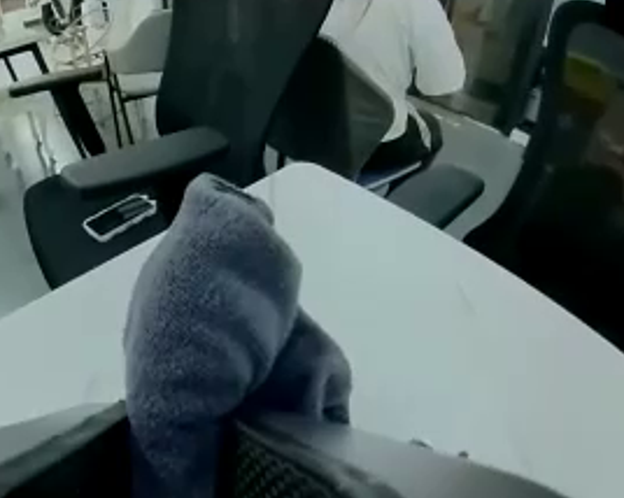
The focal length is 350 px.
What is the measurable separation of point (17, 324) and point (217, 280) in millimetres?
225

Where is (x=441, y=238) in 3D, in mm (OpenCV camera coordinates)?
(125, -9, 353)

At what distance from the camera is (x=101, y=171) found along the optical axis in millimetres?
364

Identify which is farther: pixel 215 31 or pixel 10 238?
pixel 10 238

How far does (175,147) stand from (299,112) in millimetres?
529

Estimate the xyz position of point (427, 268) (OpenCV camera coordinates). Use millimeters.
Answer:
(101, 17, 320)

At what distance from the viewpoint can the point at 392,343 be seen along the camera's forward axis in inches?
10.19

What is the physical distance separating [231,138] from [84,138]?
456 mm

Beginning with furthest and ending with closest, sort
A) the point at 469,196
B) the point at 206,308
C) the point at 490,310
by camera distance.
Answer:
1. the point at 469,196
2. the point at 490,310
3. the point at 206,308

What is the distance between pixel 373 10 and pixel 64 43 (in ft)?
6.428

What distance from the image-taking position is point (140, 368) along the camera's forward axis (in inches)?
3.03

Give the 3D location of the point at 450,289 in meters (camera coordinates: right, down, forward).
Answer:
(0.117, 0.034, 0.306)

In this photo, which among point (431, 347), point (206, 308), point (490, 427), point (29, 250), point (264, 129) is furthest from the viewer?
point (29, 250)

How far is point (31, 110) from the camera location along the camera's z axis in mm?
1502

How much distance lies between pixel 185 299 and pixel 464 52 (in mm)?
3227

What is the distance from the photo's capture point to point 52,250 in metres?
0.607

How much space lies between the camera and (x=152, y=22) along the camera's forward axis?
1.132 m

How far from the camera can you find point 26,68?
1898mm

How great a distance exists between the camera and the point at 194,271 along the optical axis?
0.080m

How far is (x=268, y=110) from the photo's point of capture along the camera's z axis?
0.644 meters

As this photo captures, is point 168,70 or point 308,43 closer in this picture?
point 308,43

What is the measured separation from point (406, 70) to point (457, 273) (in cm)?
72.8

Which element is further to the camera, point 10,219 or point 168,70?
point 10,219
